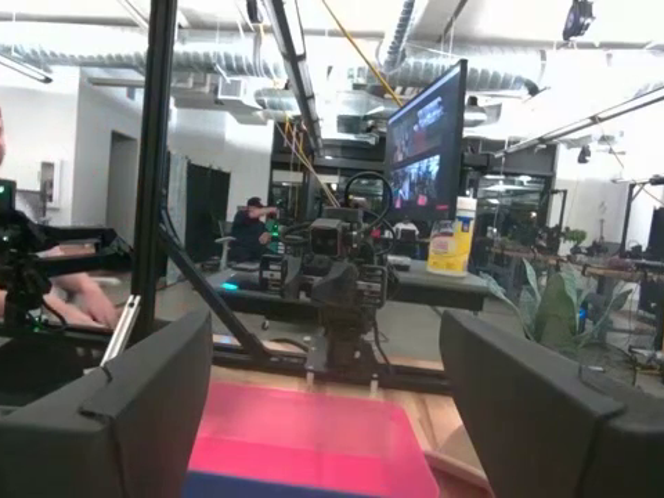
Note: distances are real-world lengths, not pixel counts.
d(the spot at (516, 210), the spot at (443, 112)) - 453 centimeters
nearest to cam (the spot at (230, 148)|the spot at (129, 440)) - the spot at (129, 440)
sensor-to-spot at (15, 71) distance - 436 centimeters
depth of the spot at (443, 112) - 114 centimeters
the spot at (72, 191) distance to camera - 453 centimeters
